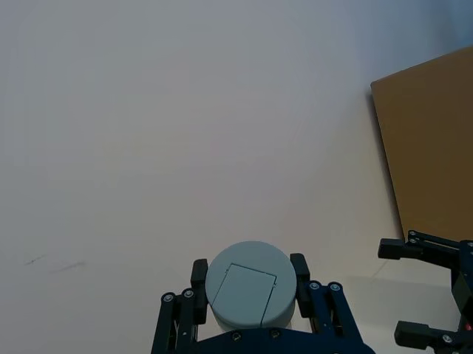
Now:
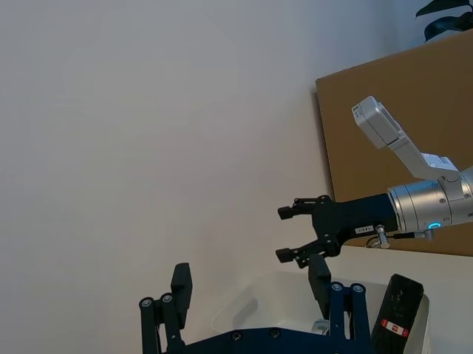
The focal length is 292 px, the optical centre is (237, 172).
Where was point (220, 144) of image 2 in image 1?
[285, 155]
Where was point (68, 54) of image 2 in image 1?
[157, 85]
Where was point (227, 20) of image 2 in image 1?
[285, 37]
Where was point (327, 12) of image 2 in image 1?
[379, 16]
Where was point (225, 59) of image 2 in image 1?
[285, 74]
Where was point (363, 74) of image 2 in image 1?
[424, 76]
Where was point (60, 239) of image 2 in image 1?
[157, 247]
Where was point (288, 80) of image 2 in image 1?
[344, 88]
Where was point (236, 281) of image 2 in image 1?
hidden
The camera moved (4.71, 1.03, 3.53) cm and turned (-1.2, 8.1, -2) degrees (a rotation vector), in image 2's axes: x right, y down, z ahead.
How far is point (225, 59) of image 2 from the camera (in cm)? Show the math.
In image 1: (285, 74)
Lens distortion: small
Corrected for the turn = (285, 74) rotated by (1.2, -8.1, 2) degrees = (247, 70)
Parallax in x = 247 - 225 = 22 px
Pixels from centre = 247 - 237 = 10 px
Depth = (focal length * move right - pixels from centre * move ahead) / parallax = (292 * 4.71 - 10 * 3.53) / 22 = (1375.32 - 35.3) / 22 = 1340.02 / 22 = 60.9 cm
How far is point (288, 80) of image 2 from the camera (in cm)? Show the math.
In image 1: (344, 88)
Lens distortion: small
Corrected for the turn = (344, 88) rotated by (1.2, -8.1, 2) degrees = (303, 88)
Parallax in x = 303 - 288 = 15 px
Pixels from centre = 303 - 237 = 66 px
Depth = (focal length * move right - pixels from centre * move ahead) / parallax = (292 * 4.71 - 66 * 3.53) / 15 = (1375.32 - 232.98) / 15 = 1142.34 / 15 = 76.2 cm
